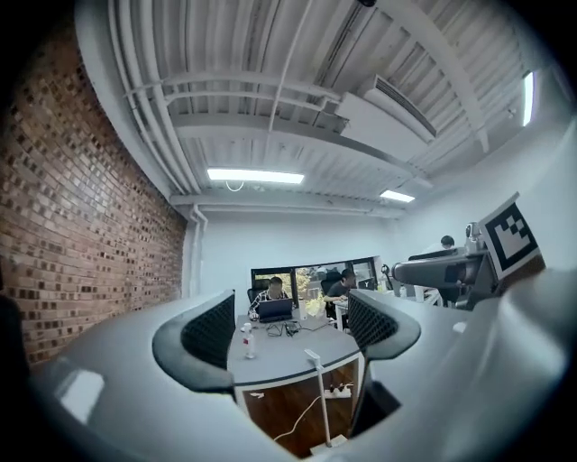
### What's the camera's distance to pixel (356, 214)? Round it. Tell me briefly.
I'd say 3.1 meters.

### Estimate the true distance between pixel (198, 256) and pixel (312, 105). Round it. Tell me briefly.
Estimated: 2.7 meters.

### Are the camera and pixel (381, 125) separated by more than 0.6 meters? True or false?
True

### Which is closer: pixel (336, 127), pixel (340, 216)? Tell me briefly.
The nearer one is pixel (336, 127).

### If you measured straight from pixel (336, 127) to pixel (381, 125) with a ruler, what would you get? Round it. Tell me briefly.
Just about 0.6 meters.

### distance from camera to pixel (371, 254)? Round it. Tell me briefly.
The depth is 3.5 meters.

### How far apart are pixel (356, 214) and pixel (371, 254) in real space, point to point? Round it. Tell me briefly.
About 1.4 meters.

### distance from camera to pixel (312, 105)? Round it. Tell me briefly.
Roughly 1.0 meters.

